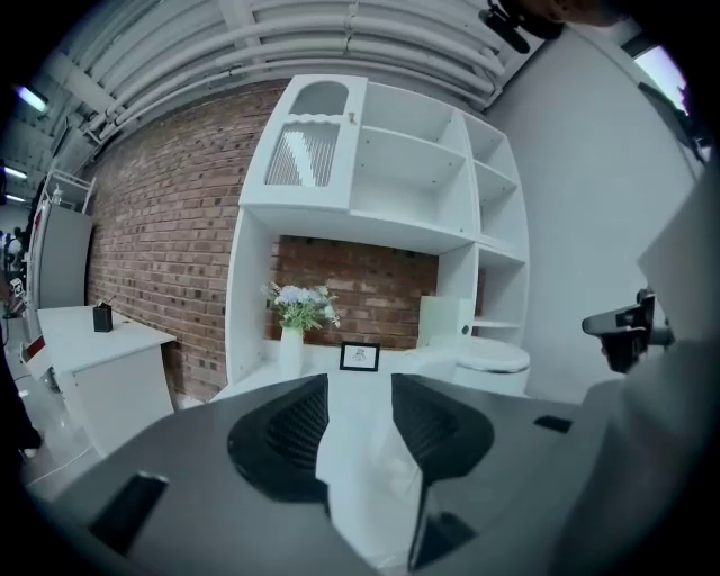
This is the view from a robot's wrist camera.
Check if pixel [398, 323] is closer to camera than pixel [422, 335].
Options: Yes | No
Answer:
No
Check if pixel [253, 327] is closer to camera than pixel [257, 144].
Options: Yes | No
Answer:
Yes
Check if pixel [289, 221] is closer to camera than pixel [498, 218].
Options: No | Yes
Answer:
Yes
I'm checking: pixel [407, 333] further than 44 cm from the camera?
Options: Yes | No
Answer:
Yes
